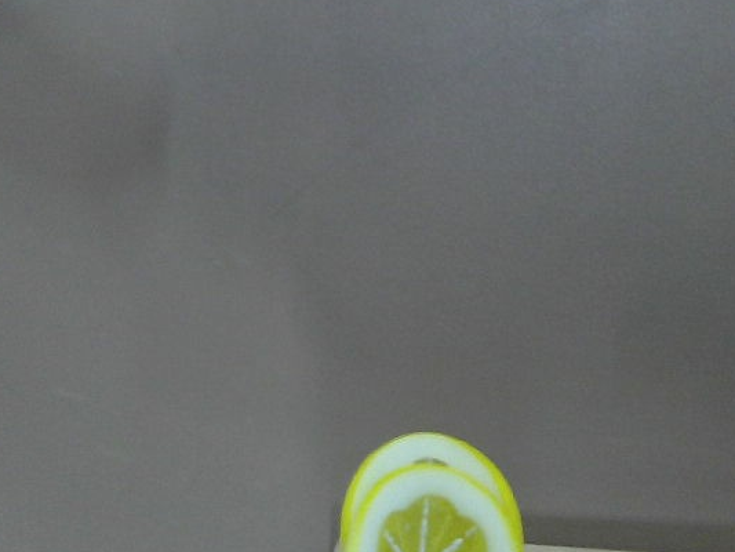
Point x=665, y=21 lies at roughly 25.4 cm from the camera.
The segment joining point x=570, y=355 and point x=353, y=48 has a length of 15.5 cm.
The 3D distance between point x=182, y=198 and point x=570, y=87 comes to 16.9 cm.
